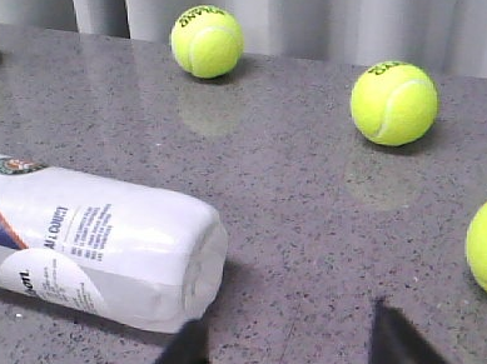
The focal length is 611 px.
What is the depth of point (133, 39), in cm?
68.9
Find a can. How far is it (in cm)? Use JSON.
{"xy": [60, 234], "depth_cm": 29.3}
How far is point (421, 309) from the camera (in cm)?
34.8
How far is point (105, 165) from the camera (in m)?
0.47
